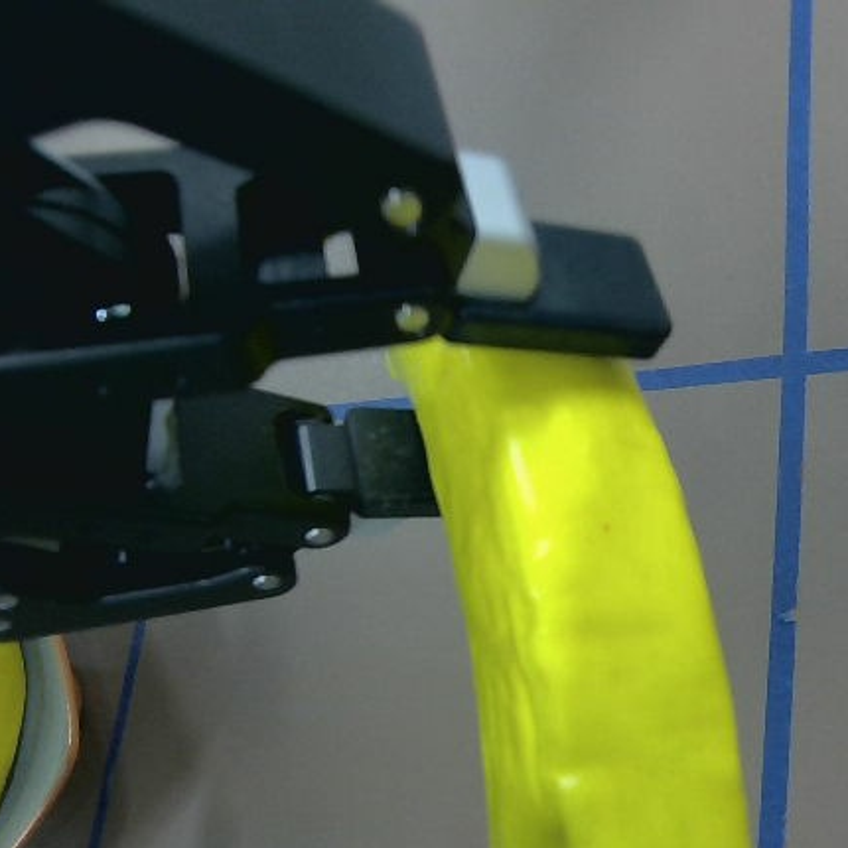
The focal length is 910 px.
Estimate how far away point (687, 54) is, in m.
0.451
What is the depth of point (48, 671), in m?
0.516
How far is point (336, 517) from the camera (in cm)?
17.0
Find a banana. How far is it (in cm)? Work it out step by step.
Position in the image: (612, 760)
Edge pixels: (473, 667), (713, 619)
Size in the image = sqrt((713 - 473)**2 + (667 - 619)**2) = 245 px
Actual size ~ 3.4 cm
Depth = focal length * actual size / size in the image = 910 * 3.4 / 245 = 12.6 cm
